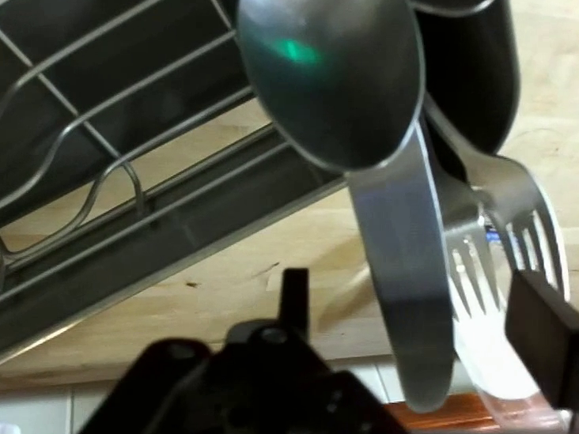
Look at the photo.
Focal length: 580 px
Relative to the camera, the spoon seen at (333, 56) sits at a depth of 11.6 cm.
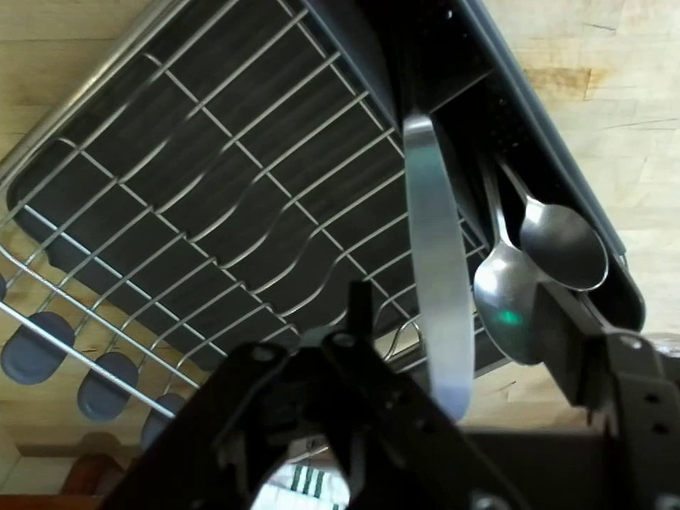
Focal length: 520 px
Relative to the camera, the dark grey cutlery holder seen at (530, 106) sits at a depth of 25.2 cm.
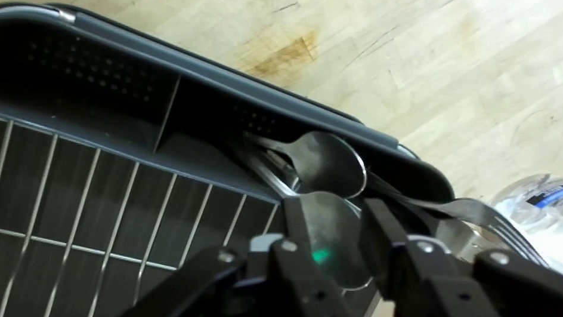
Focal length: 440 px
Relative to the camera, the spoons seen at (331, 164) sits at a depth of 24.7 cm.
